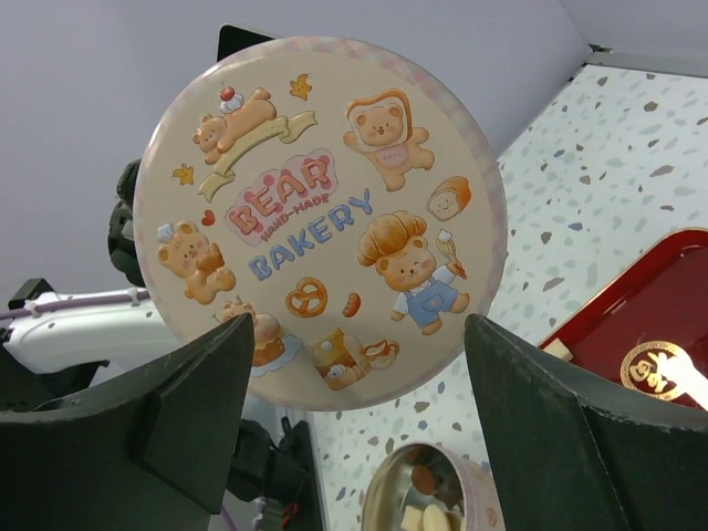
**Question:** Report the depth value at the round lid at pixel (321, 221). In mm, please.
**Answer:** About 147 mm from the camera.

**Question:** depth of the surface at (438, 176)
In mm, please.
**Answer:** Maybe 142 mm.

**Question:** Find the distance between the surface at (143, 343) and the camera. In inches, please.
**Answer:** 14.9 in or so.

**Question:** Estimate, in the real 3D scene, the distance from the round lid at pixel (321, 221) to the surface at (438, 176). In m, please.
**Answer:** About 0.041 m apart.

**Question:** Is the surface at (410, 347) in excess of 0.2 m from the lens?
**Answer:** No.

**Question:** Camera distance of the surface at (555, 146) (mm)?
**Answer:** It's 624 mm away.

